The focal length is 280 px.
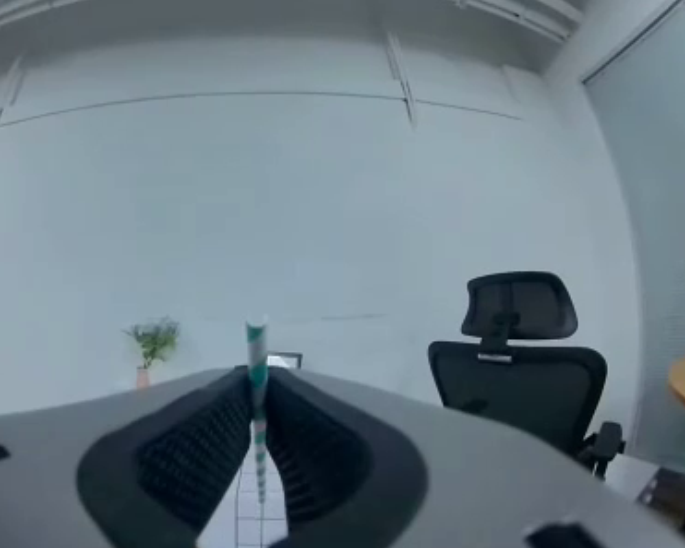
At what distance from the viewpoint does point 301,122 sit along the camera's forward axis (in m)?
1.254

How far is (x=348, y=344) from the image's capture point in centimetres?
121.9

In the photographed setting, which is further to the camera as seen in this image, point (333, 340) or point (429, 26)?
point (429, 26)

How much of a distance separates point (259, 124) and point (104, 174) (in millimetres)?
819

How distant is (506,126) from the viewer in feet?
5.508

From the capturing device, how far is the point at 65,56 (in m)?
0.860

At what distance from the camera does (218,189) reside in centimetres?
110.9

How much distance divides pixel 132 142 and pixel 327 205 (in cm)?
102.2

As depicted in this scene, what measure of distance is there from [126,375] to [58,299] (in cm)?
48.5

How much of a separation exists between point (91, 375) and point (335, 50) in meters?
2.190

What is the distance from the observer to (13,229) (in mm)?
761

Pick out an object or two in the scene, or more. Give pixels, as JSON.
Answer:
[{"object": "straw", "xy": [255, 357]}]

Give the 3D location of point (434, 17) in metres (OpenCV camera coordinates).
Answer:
(0.882, -1.948, 1.721)

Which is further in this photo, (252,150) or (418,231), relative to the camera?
(418,231)

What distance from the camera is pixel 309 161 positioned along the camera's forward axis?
1.244 m

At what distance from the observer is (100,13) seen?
36.59 inches

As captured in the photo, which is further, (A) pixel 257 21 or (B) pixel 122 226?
(A) pixel 257 21

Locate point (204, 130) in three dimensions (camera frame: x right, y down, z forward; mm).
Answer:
(-640, -695, 1106)
